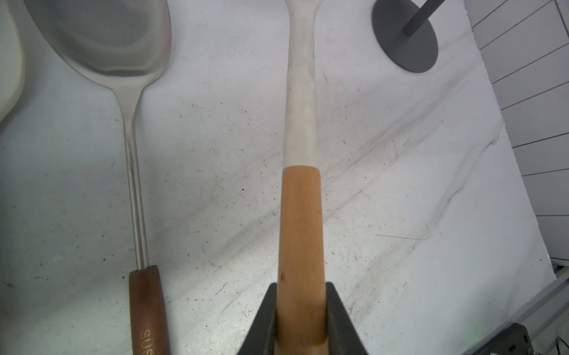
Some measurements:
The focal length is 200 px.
[request] Give the depth of the point at x=364, y=223 relative to the camera. Use a full sentence.
[reply] The point at x=364, y=223 lies at roughly 0.249 meters from the camera.
[request] Please determine how far apart the point at x=346, y=333 and the point at x=477, y=18 are. Use a full sentence.
[reply] The distance separating the point at x=346, y=333 and the point at x=477, y=18 is roughly 0.682 meters.
[request] Which is nearer to the camera, would you say: the point at x=477, y=18 or the point at x=461, y=219? Use a full sentence.
[reply] Weighing the point at x=477, y=18 against the point at x=461, y=219 for camera distance, the nearer is the point at x=461, y=219.
[request] distance the point at x=443, y=104 and the point at x=375, y=39
Use a full sentence.
[reply] Measured in 3D, the distance from the point at x=443, y=104 to the point at x=375, y=39 is 0.155 meters.
[request] Along the viewing direction, how far away is the point at x=443, y=104? Use a full sentence.
[reply] The point at x=443, y=104 is at a depth of 0.338 meters.
[request] Checking: how far is the point at x=375, y=39 from my camera right now? Use a full sentence.
[reply] Looking through the camera, the point at x=375, y=39 is about 0.310 meters away.
